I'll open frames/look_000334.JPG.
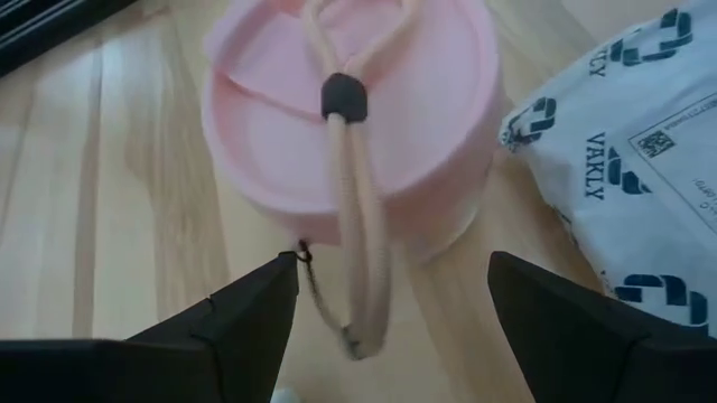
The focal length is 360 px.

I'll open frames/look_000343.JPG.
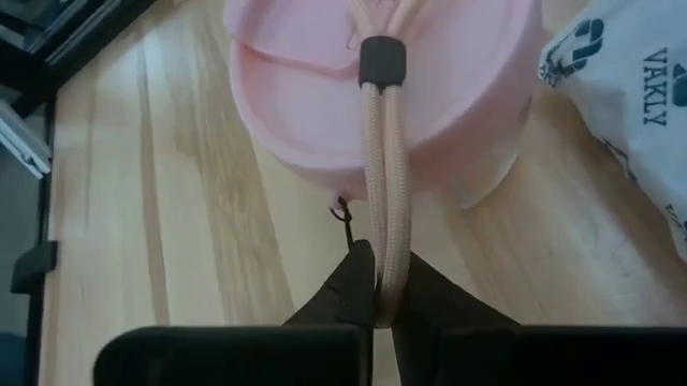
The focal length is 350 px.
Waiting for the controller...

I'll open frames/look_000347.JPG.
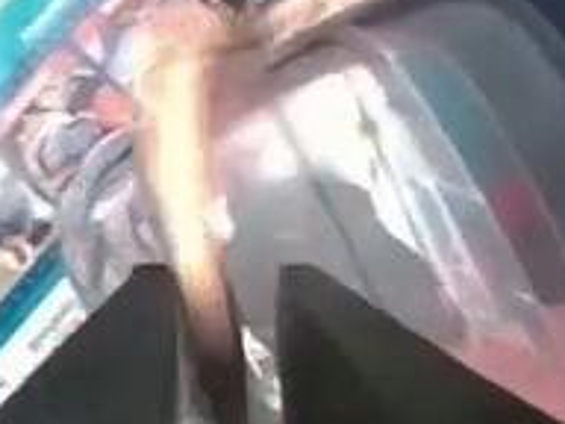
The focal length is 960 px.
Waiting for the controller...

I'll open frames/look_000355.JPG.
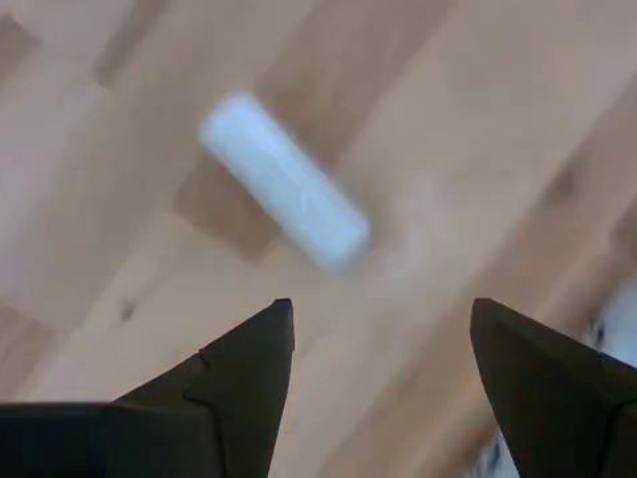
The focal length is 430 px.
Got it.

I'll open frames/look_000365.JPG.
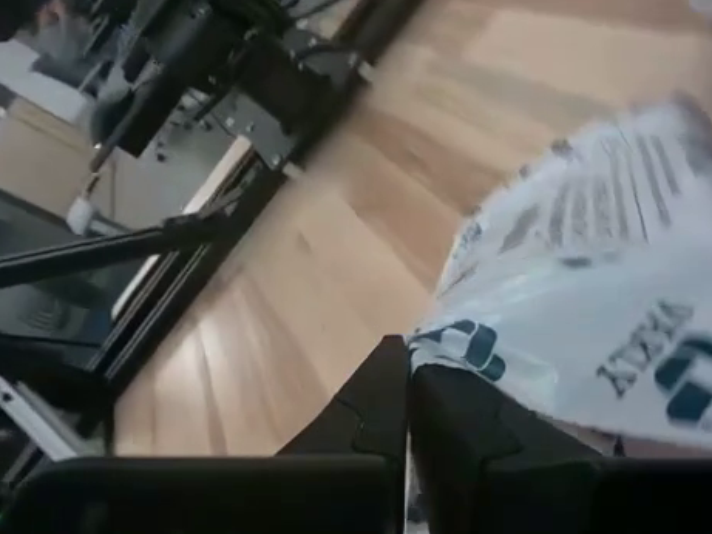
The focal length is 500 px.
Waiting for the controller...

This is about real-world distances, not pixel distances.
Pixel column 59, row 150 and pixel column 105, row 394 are 465 centimetres apart.
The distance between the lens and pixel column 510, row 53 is 32 centimetres.
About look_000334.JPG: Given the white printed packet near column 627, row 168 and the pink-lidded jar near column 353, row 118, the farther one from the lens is the white printed packet.
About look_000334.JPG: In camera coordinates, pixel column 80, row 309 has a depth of 21 centimetres.
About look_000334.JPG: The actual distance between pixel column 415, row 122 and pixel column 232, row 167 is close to 5 centimetres.
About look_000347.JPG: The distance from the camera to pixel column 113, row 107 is 19 centimetres.
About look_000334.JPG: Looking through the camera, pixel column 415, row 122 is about 9 centimetres away.
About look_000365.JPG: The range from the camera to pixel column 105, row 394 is 51 centimetres.
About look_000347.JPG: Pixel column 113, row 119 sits 19 centimetres from the camera.
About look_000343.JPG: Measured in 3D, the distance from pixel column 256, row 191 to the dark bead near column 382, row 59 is 14 centimetres.
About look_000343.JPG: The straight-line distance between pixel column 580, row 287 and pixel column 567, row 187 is 4 centimetres.
